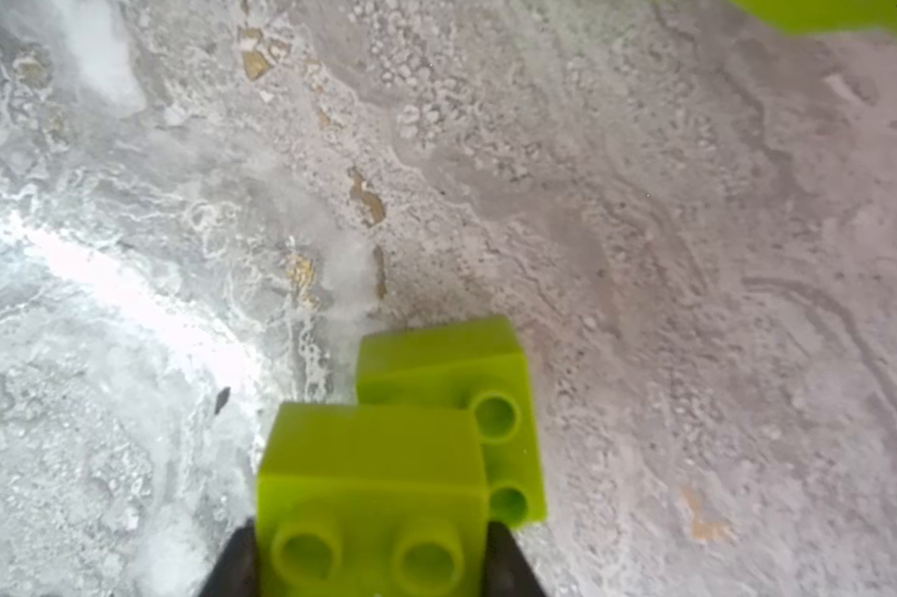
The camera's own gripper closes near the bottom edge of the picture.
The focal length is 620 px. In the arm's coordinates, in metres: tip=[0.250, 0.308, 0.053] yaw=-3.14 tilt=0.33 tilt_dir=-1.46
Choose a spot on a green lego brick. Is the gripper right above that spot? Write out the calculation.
Green lego brick: at (369, 482)
Spot straight below the gripper: (364, 561)
Error right in the picture ≈ 0.001 m
Error up in the picture ≈ 0.018 m
Picture right, in the arm's axes = (cos(yaw), sin(yaw)) = (cos(-3.14), sin(-3.14)) = (-1.000, -0.002)
Picture up, in the arm's axes = (-sin(yaw), cos(yaw)) = (0.002, -1.000)
Move = error right × picture right + error up × picture up = 0.001 × (-1.000, -0.002) + 0.018 × (0.002, -1.000) = (-0.001, -0.018) m
Goal = tip + move = (0.250, 0.308) + (-0.001, -0.018) = (0.249, 0.290) m
Distance to move = √((-0.001)² + (-0.018)²) = 0.018 m
Lined up (within 0.02 m)? 0.018 < 0.02, so yes
